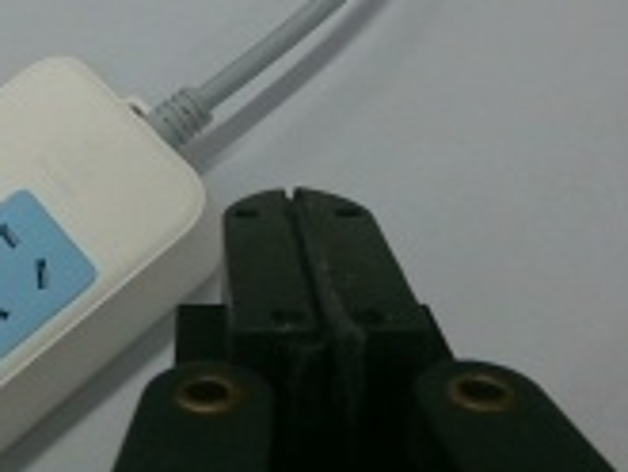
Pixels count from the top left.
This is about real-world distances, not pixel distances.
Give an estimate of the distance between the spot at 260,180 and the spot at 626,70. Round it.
11 cm.
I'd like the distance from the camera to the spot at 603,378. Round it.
20 cm.
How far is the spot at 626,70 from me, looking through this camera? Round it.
24 cm.
